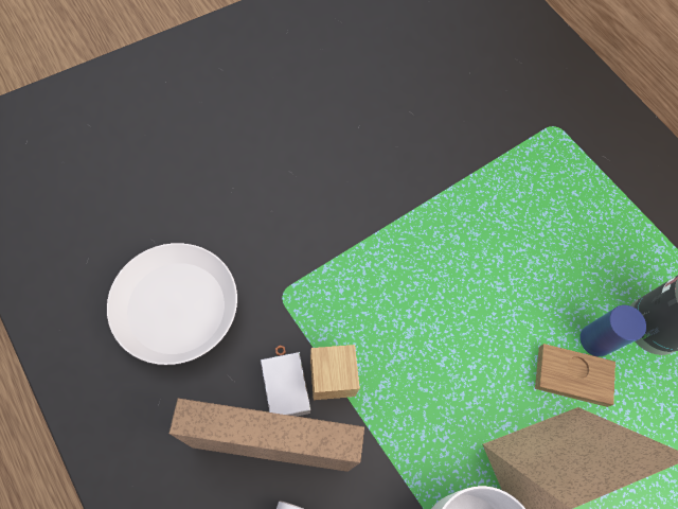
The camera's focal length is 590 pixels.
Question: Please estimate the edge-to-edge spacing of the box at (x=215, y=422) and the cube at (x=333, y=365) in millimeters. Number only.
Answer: 35

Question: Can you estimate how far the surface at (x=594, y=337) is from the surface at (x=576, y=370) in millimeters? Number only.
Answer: 40

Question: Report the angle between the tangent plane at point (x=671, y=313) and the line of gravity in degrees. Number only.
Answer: 0

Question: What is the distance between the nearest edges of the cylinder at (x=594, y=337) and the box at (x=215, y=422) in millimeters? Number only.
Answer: 274

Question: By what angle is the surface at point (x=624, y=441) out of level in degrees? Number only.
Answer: 65

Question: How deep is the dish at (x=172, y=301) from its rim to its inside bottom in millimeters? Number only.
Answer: 20

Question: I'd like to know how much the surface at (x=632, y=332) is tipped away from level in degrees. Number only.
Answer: 0

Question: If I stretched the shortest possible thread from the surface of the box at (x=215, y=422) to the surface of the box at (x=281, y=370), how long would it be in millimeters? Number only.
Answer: 8

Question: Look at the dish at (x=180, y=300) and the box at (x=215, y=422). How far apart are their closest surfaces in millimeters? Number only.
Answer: 53

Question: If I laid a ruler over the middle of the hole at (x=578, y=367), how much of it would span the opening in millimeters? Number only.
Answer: 23

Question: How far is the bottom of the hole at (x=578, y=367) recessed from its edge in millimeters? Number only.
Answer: 4

